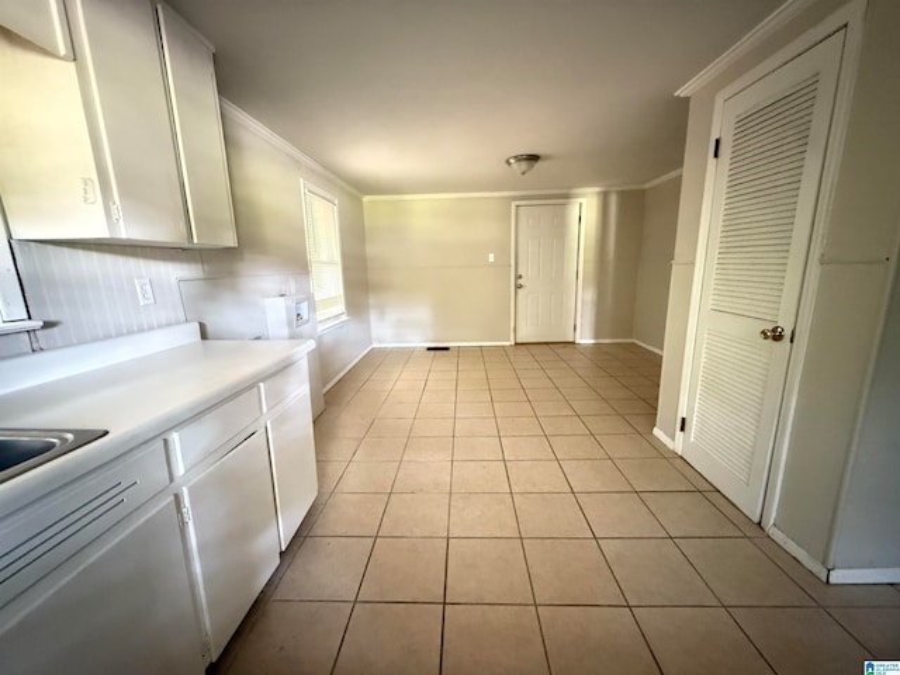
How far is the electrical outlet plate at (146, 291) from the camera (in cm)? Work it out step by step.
Opposite edges: (141, 277), (147, 305)
Real size: about 12.6 cm
Apparent size = sqrt((147 - 141)^2 + (305 - 277)^2) = 29 px
Focal length: about 340 px
Distance from the camera = focal length * real size / apparent size = 340 * 12.6 / 29 = 147.7 cm
